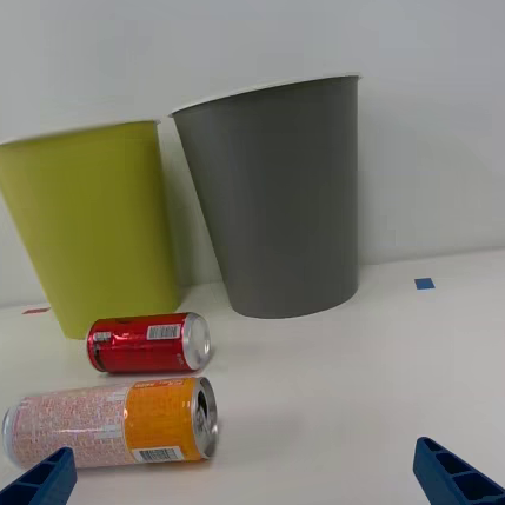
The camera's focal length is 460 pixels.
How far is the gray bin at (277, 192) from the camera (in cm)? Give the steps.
Real size ~ 22.7 cm
Edges: (264, 87), (302, 315)
Size in the image = sqrt((302 - 264)**2 + (315 - 87)**2) = 231 px
Depth = focal length * real size / size in the image = 460 * 22.7 / 231 = 45.2 cm
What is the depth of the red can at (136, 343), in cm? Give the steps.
Real size ~ 11.2 cm
Edges: (87, 345), (209, 341)
Size in the image = sqrt((209 - 87)**2 + (345 - 341)**2) = 122 px
Depth = focal length * real size / size in the image = 460 * 11.2 / 122 = 42.2 cm
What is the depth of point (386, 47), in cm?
53.1
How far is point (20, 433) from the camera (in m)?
0.293
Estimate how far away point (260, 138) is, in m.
0.423
